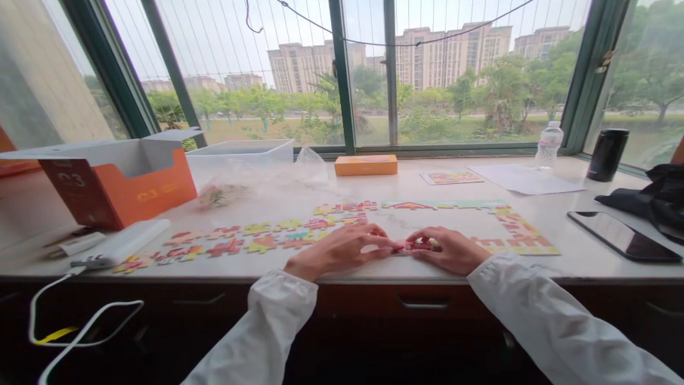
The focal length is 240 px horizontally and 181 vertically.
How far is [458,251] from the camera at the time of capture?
14.63 inches

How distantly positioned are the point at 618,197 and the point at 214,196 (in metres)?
1.023

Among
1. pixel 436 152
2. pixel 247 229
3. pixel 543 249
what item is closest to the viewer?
pixel 543 249

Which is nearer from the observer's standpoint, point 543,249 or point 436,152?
point 543,249

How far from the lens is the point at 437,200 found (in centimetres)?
61.6

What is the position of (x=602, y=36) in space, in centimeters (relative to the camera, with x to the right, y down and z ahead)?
(92.5, -72.9, 61.2)

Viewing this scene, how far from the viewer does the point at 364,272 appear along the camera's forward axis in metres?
0.411

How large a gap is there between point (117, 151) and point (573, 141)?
163.3 centimetres

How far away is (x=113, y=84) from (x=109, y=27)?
27.0 centimetres

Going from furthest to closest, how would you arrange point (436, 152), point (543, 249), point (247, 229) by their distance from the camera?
point (436, 152), point (247, 229), point (543, 249)

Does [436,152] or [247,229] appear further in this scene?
[436,152]

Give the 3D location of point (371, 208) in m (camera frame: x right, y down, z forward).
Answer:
(0.079, 0.049, 0.621)

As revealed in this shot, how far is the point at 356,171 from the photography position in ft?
2.853

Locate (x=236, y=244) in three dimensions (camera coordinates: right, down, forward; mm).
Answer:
(-202, 129, 542)

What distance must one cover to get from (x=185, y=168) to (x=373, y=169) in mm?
561

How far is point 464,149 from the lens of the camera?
98.7 cm

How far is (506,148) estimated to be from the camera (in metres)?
0.960

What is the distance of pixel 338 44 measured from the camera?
2.477 feet

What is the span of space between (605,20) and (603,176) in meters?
0.735

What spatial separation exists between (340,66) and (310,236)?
0.786 meters

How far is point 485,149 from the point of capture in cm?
95.8

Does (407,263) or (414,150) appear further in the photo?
(414,150)

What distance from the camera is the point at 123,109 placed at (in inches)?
43.52
